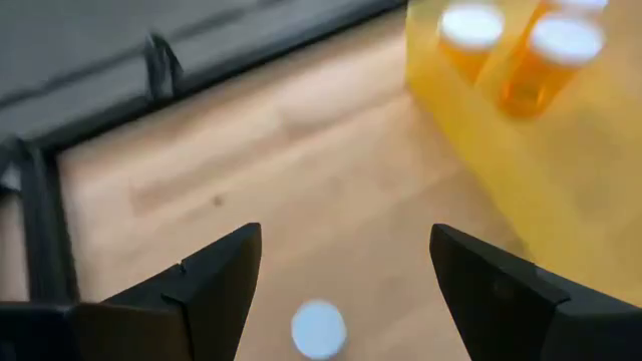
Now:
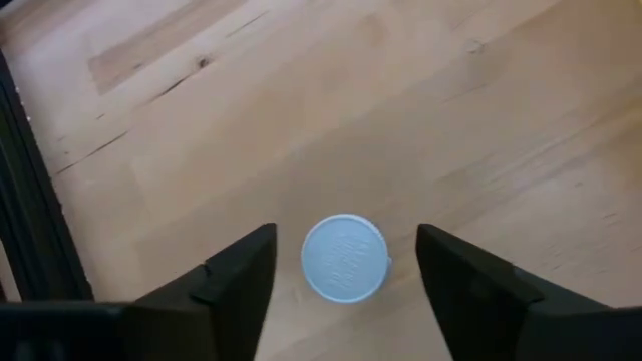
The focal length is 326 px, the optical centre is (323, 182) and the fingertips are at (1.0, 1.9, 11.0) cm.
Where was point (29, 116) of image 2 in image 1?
[71, 231]
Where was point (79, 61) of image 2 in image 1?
[122, 197]
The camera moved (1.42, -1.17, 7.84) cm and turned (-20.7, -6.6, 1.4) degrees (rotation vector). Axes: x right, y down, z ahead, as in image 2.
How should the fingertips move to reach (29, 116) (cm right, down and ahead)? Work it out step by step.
In image 1: (71, 231)
Lens distortion: small
Corrected for the turn = (71, 231) rotated by (20.7, 6.6, -1.4) degrees = (124, 118)
Parallax in x = 124 - 29 = 95 px
Pixels from centre = 124 - 323 = -199 px
Depth = (focal length × move right - pixels from centre × move ahead) / parallax = (326 × 1.42 - (-199) × 7.84) / 95 = (462.92 - (-1560.16)) / 95 = 2023.08 / 95 = 21.3 cm
Right of the camera ≈ -19.5 cm
Down from the camera ≈ -4.4 cm
From the fingertips = (right, down, depth) - fingertips = (-19.5, -4.4, 21.3) - (1.0, 1.9, 11.0) = (-20.5, -6.3, 10.3) cm
Would the fingertips close on that exact spot? no
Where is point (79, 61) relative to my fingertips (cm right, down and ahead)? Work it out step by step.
In image 1: (122, 197)
Lens distortion: small
Corrected for the turn = (122, 197) rotated by (20.7, 6.6, -1.4) degrees = (162, 83)
Parallax in x = 162 - 79 = 83 px
Pixels from centre = 162 - 323 = -161 px
Depth = (focal length × move right - pixels from centre × move ahead) / parallax = (326 × 1.42 - (-161) × 7.84) / 83 = (462.92 - (-1262.24)) / 83 = 1725.16 / 83 = 20.8 cm
Right of the camera ≈ -15.8 cm
Down from the camera ≈ -7.8 cm
From the fingertips = (right, down, depth) - fingertips = (-15.8, -7.8, 20.8) - (1.0, 1.9, 11.0) = (-16.8, -9.7, 9.8) cm
Would the fingertips close on that exact spot? no
